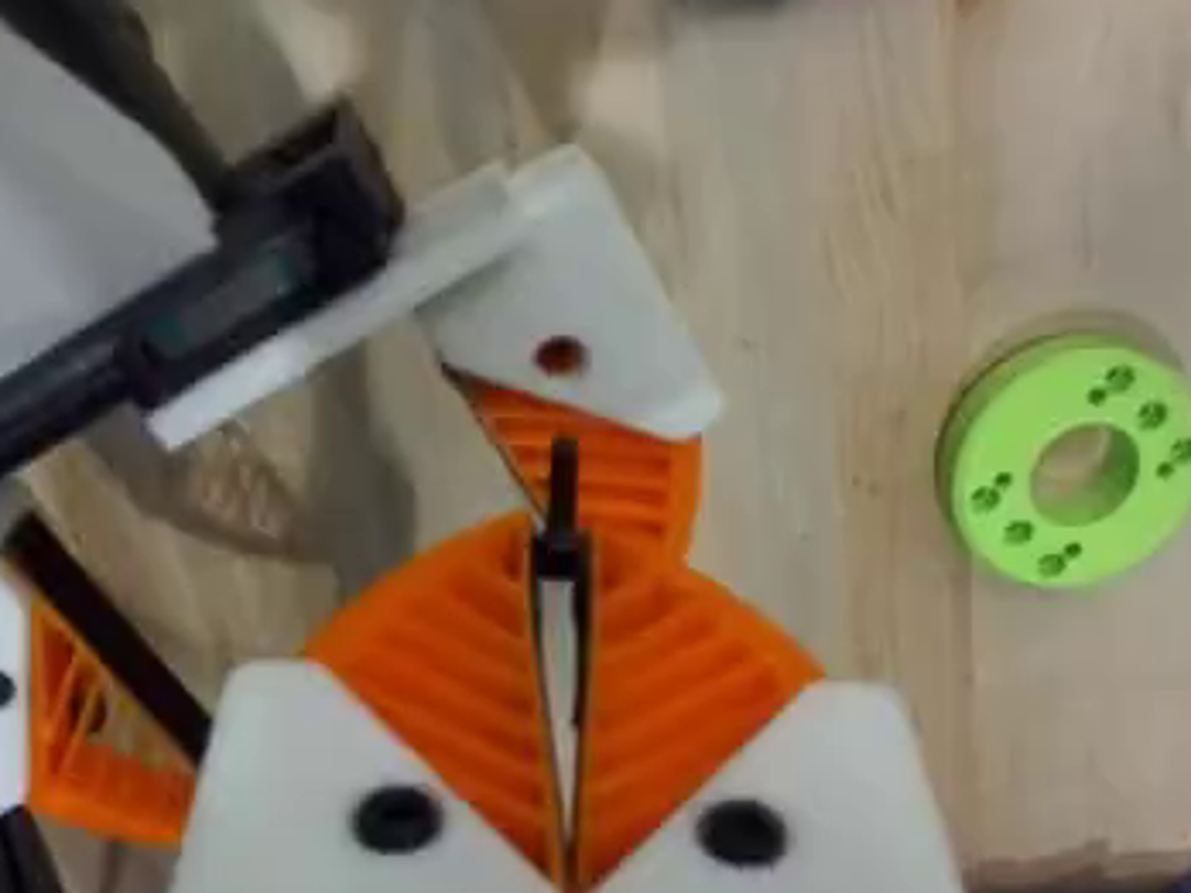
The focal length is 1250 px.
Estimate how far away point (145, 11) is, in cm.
36.0
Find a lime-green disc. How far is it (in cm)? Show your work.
Pixel: (1076, 460)
Endpoints: (977, 555), (1165, 367)
Apparent size = √((1165 − 977)² + (555 − 367)²) = 266 px
True size ≈ 8.6 cm
Depth = focal length × true size / apparent size = 1250 × 8.6 / 266 = 40.4 cm
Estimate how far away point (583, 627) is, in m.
0.176
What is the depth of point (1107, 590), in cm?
46.4
